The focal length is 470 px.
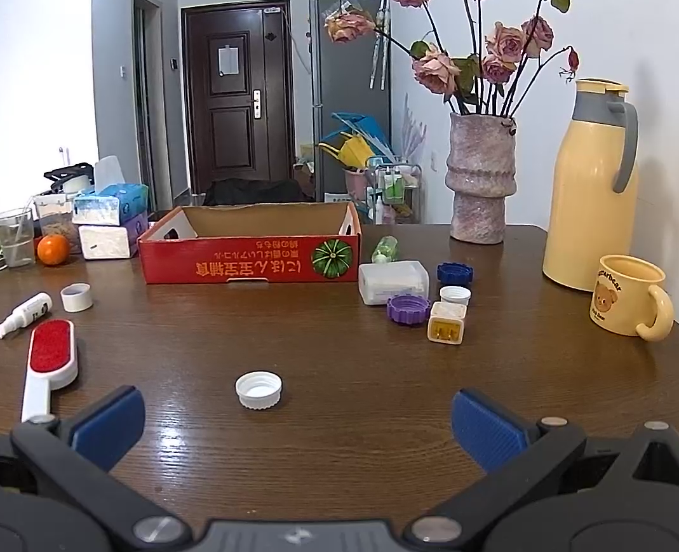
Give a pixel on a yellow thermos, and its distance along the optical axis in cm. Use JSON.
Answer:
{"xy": [592, 190], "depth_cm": 58.5}

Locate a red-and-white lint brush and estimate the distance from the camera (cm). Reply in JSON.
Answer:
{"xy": [48, 358], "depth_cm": 40.7}

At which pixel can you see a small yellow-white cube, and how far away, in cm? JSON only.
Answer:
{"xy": [446, 323], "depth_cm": 49.6}

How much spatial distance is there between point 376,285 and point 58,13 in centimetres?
303.8

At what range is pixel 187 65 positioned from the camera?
4447 millimetres

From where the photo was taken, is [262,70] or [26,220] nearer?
[26,220]

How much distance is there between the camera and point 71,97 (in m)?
2.523

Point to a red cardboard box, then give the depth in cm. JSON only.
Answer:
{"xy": [249, 251], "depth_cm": 64.8}

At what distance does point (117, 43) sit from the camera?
2864mm

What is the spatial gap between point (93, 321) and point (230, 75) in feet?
15.078

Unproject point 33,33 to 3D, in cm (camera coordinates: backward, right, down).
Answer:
(-231.9, -196.4, -160.9)

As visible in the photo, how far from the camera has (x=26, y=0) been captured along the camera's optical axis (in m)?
2.226

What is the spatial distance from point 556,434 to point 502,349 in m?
0.434

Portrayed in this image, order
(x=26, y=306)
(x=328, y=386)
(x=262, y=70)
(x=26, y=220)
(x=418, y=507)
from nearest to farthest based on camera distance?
(x=418, y=507)
(x=328, y=386)
(x=26, y=306)
(x=26, y=220)
(x=262, y=70)

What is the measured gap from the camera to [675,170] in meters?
0.588

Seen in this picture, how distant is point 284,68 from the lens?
454.4 centimetres

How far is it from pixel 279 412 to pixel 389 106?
10.171 ft

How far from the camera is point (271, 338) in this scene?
520 mm

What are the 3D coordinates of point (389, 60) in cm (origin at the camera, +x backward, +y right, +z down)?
(-304.2, 36.5, -149.7)

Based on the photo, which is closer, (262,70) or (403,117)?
(403,117)

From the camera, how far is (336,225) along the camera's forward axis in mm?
863

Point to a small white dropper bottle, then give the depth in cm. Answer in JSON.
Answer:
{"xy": [26, 314], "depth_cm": 51.8}

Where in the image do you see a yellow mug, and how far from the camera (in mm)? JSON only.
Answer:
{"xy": [629, 305], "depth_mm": 493}
